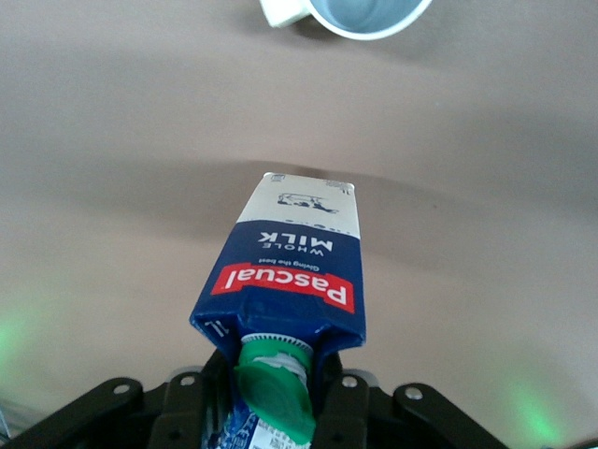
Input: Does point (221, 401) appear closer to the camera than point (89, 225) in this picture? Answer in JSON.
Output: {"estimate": true}
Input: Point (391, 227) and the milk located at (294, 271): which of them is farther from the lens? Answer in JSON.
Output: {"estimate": "point (391, 227)"}
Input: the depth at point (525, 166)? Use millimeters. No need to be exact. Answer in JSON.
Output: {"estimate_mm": 343}
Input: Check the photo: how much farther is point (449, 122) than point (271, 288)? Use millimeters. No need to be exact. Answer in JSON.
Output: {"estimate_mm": 187}
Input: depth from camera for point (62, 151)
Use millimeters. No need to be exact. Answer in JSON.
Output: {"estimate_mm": 353}
